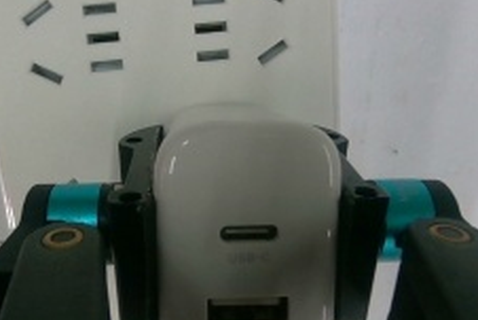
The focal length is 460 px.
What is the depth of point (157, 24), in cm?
10.7
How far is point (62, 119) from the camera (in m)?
0.11
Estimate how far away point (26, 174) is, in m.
0.11
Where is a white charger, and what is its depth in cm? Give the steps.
Position in the image: (246, 189)
Endpoints: (159, 257), (335, 257)
Span in the image = 335 − 159 = 176 px
Real span ≈ 3.3 cm
Distance from the camera = focal length × real span / span in the image = 460 × 3.3 / 176 = 8.6 cm
